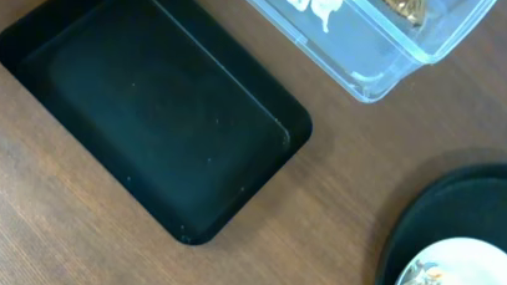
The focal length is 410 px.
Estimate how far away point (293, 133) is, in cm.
44.3
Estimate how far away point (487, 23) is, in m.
0.540
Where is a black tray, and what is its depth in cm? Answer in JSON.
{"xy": [183, 117], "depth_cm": 42.7}
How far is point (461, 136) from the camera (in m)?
0.493
